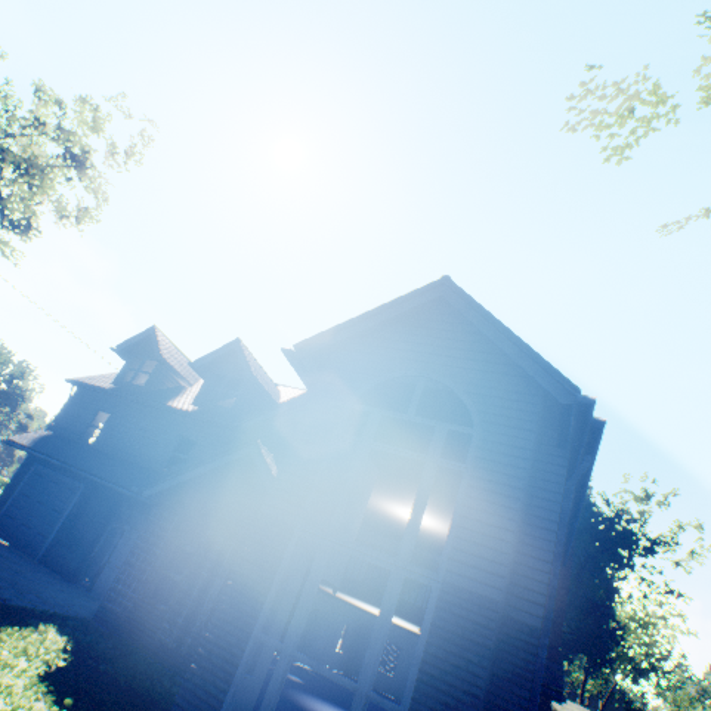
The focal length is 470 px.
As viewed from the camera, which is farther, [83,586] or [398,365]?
[83,586]

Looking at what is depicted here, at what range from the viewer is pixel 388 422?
11234mm

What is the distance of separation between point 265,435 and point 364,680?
35.6 feet

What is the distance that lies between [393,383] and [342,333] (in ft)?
4.74

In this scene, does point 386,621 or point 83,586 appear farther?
point 83,586

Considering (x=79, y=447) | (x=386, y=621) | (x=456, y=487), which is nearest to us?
(x=386, y=621)

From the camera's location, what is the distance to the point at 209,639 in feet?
24.2

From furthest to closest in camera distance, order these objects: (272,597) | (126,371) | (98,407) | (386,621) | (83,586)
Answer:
(126,371) > (98,407) > (83,586) > (272,597) > (386,621)

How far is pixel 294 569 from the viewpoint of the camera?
10711 millimetres

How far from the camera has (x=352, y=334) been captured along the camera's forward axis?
9.53 m

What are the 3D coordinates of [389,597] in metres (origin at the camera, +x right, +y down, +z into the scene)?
(0.49, 3.62, 7.09)

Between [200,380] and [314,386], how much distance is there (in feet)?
48.7

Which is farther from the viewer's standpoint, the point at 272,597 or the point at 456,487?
the point at 456,487

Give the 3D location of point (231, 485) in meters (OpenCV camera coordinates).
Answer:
(-3.53, 3.70, 13.08)

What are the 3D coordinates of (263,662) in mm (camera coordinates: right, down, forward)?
(-1993, 6650, 10017)

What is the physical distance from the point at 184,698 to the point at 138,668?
12.8 ft

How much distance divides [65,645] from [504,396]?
9.59 meters

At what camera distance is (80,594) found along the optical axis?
46.4ft

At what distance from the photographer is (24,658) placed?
773 cm

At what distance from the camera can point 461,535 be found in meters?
7.35

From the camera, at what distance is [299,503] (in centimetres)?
832

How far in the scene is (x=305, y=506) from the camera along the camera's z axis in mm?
8247

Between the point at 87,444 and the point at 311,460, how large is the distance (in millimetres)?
14611
